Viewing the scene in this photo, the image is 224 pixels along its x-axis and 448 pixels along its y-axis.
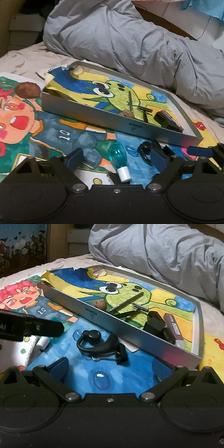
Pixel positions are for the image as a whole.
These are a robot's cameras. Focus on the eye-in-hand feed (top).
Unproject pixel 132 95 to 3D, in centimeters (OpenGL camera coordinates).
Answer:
(6.0, 4.9, -38.0)

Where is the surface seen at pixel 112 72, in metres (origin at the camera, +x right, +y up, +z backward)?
(0.002, 0.132, -0.418)

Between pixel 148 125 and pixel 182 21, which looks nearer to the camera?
pixel 148 125

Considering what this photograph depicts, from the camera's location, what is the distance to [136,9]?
36.65 inches

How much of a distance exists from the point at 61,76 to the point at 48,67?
0.482 feet

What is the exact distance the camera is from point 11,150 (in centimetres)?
12.0

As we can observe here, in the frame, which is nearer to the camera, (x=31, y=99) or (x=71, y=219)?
(x=71, y=219)

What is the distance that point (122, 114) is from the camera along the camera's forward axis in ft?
0.78

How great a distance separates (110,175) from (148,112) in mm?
208

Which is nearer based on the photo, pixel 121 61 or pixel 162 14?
pixel 121 61

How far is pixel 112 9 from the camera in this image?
63.0 cm

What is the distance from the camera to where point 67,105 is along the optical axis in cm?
19.6

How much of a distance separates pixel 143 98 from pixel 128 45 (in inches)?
11.47

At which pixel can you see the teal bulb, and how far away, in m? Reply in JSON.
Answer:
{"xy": [119, 160], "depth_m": 0.157}

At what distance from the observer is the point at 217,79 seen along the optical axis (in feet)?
1.47

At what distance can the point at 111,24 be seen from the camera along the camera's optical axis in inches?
21.82

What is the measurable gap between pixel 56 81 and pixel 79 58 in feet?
1.24

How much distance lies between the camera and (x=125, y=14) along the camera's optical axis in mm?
668
